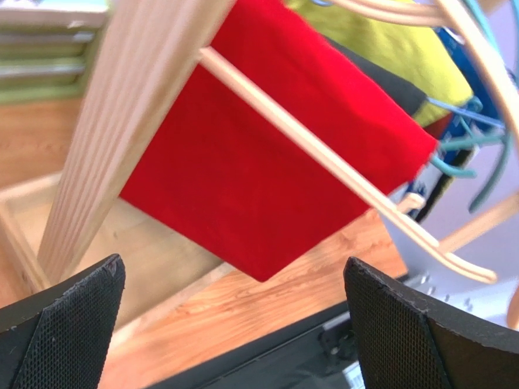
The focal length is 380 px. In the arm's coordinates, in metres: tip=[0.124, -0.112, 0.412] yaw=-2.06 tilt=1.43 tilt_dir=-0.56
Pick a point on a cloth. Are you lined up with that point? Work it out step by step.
Cloth: at (226, 181)
Going straight down, the gripper lands at: (71, 380)
Gap right in the image ≈ 0.078 m
Gap up in the image ≈ 0.172 m
Image right, in the arm's axes = (cos(yaw), sin(yaw)) = (cos(-2.06), sin(-2.06)) = (-0.470, -0.883)
Image up, in the arm's axes = (-sin(yaw), cos(yaw)) = (0.883, -0.470)
Move = gap right · image right + gap up · image up = 0.078 · (-0.470, -0.883) + 0.172 · (0.883, -0.470) = (0.115, -0.150) m
New position = tip + move = (0.124, -0.112) + (0.115, -0.150) = (0.239, -0.262) m
Length of the move = √(0.115² + (-0.150)²) = 0.189 m
Lined up (within 0.02 m)? 0.189 ≥ 0.02, so no
